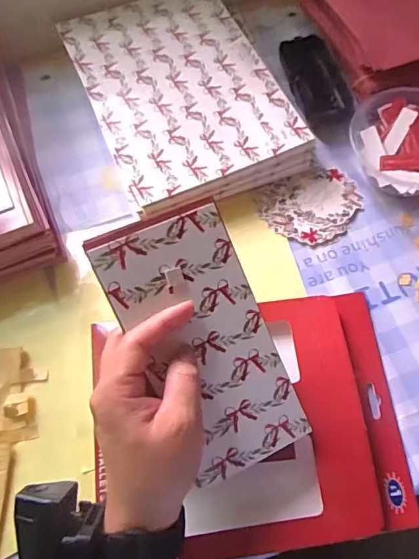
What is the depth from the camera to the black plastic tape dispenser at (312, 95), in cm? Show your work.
Edges: (286, 40), (338, 141)
Real size across the view ≈ 12.0 cm
Size in the image = √((338 − 286)² + (141 − 40)²) = 114 px
Focal length ≈ 460 px
Depth = focal length × real size ÷ size in the image = 460 × 12.0 ÷ 114 = 48.4 cm
